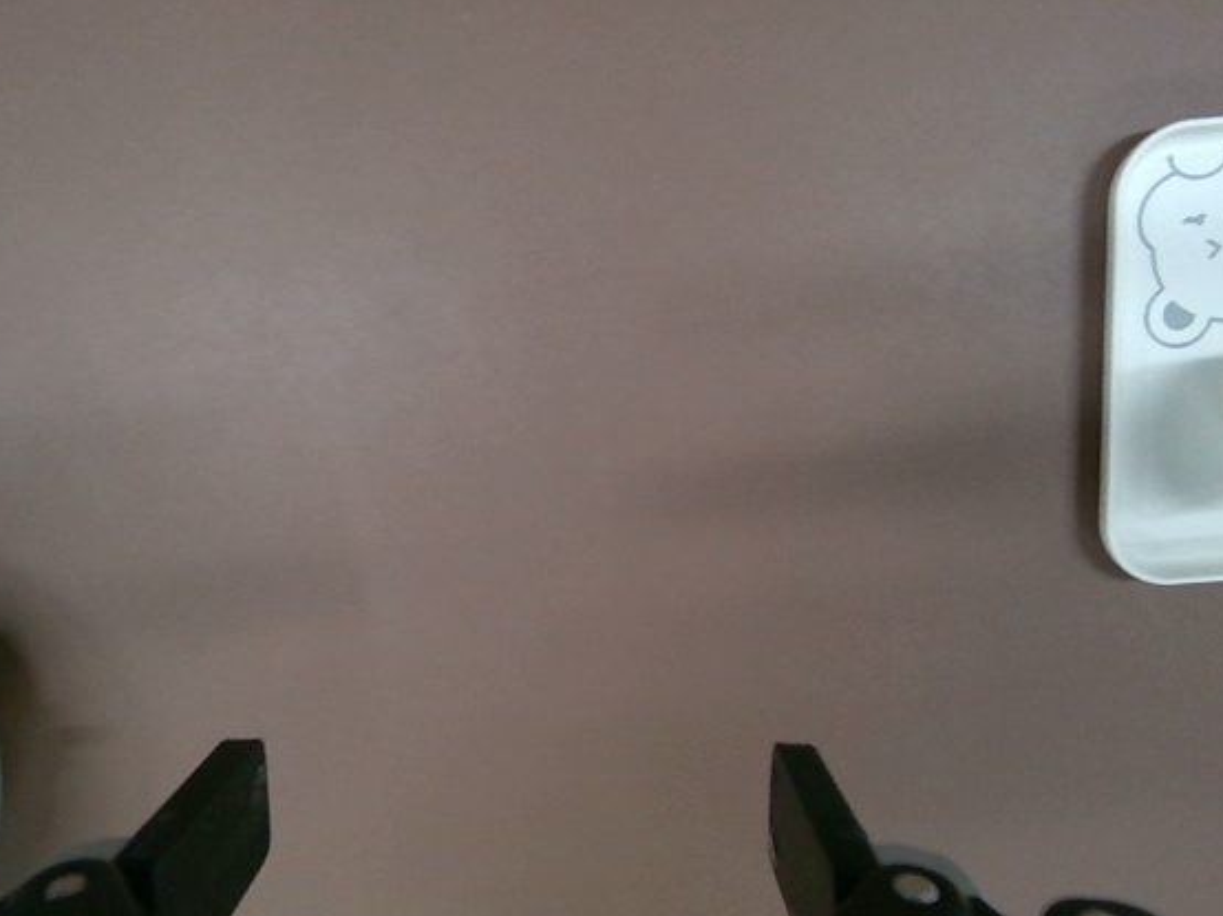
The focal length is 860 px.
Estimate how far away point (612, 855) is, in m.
0.48
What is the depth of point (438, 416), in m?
0.44
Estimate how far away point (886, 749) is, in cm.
45.9
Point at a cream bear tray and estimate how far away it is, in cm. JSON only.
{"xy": [1186, 506], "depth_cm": 42.8}
